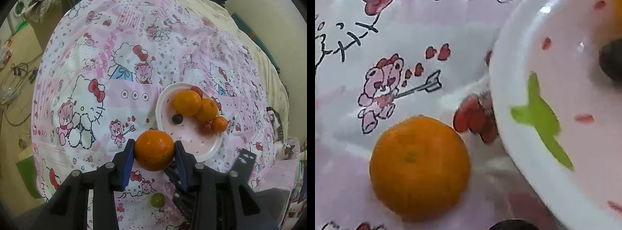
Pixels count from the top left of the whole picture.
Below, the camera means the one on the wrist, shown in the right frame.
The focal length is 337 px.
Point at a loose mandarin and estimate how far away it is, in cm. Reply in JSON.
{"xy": [418, 168], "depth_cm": 12.8}
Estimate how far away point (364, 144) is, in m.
0.167
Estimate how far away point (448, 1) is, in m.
0.194
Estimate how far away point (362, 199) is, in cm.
15.5
